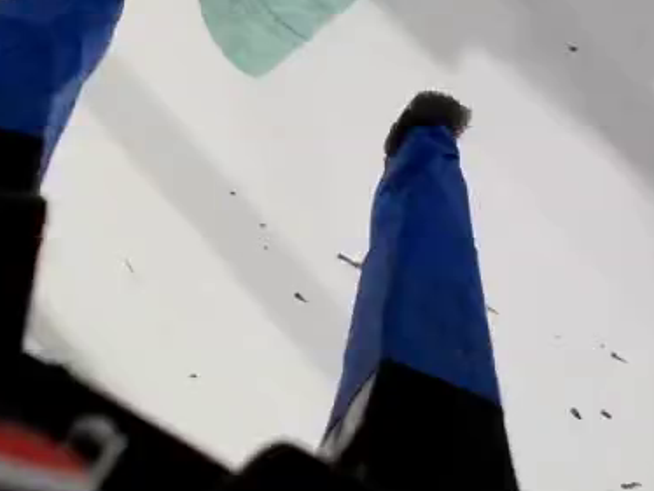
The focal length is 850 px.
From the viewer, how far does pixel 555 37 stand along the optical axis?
0.17 m

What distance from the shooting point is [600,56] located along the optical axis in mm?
164

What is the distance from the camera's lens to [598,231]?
0.19m

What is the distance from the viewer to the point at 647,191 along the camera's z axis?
0.17m

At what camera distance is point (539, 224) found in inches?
7.65

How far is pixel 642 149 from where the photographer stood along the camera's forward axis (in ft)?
0.56

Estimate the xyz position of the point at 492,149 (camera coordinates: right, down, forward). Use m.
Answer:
(0.037, -0.022, 0.190)

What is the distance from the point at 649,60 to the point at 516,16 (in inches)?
1.09

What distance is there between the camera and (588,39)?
163mm

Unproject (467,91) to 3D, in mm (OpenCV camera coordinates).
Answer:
(31, -34, 185)

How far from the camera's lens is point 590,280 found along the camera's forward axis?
0.20 metres

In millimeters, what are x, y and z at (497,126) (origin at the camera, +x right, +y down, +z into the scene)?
(38, -26, 186)

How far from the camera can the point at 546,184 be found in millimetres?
187

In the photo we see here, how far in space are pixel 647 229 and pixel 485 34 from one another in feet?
0.18
